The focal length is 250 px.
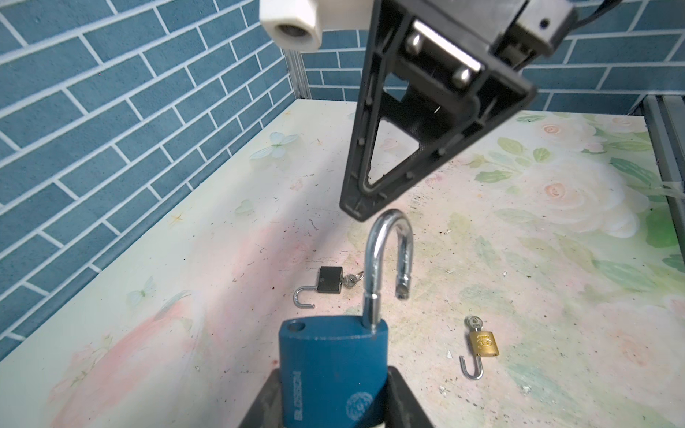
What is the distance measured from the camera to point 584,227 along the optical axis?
0.312 metres

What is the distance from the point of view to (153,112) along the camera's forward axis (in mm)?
451

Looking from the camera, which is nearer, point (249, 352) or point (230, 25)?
point (249, 352)

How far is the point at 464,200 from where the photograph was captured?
0.371 metres

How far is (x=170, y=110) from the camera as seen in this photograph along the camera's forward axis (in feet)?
1.557

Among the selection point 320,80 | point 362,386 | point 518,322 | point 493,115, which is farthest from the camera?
point 320,80

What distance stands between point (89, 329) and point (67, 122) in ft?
0.928

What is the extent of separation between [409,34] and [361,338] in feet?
0.334

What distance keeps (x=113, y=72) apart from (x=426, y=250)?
0.539 metres

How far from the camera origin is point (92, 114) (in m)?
0.379

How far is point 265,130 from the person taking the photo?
62.9cm

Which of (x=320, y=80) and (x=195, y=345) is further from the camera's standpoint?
(x=320, y=80)

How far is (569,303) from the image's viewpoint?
25.5 cm

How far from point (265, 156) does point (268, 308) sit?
0.343 meters

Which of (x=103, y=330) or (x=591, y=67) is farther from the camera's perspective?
(x=591, y=67)

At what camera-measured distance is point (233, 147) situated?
0.611 m

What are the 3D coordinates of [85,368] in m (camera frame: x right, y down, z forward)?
(-0.329, 0.183, 0.284)

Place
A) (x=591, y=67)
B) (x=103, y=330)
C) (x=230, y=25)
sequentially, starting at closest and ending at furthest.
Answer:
(x=103, y=330) < (x=591, y=67) < (x=230, y=25)

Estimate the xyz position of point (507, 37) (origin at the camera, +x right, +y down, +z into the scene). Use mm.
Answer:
(62, -62, 103)

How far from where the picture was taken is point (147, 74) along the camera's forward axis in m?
0.433

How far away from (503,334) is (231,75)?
66.2 centimetres

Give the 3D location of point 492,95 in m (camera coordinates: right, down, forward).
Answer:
(0.055, -0.041, 0.098)

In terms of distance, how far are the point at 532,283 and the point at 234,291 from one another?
1.191ft
